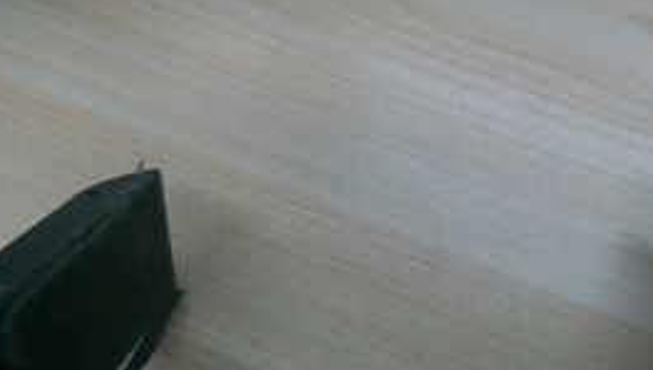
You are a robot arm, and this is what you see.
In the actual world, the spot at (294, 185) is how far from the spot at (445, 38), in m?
0.048 m.
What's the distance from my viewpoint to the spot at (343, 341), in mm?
95 mm.
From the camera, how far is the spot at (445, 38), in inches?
4.7 in.
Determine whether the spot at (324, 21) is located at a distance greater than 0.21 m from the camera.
No.
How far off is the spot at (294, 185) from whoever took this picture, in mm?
108 mm.
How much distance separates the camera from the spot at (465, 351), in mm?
92 mm.
